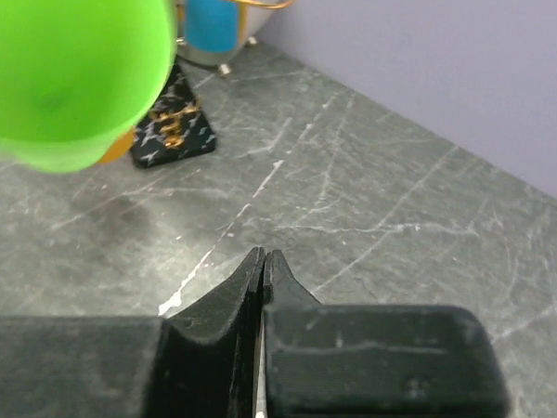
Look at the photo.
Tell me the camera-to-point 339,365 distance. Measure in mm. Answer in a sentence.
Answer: Looking through the camera, point 339,365 is about 42 mm away.
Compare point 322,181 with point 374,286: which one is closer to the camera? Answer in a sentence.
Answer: Looking at point 322,181 and point 374,286, the camera sits closer to point 374,286.
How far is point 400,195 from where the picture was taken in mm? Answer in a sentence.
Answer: In this image, the depth of point 400,195 is roughly 653 mm.
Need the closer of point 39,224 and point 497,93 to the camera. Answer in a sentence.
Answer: For point 39,224 versus point 497,93, closer to the camera is point 39,224.
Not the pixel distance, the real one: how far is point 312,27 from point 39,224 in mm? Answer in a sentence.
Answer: A straight line from point 312,27 to point 39,224 would be 610 mm long.
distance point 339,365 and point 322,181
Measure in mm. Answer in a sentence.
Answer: Measured in 3D, the distance from point 339,365 to point 322,181 is 602 mm.
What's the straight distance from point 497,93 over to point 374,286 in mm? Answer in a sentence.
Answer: Between point 497,93 and point 374,286, the distance is 422 mm.
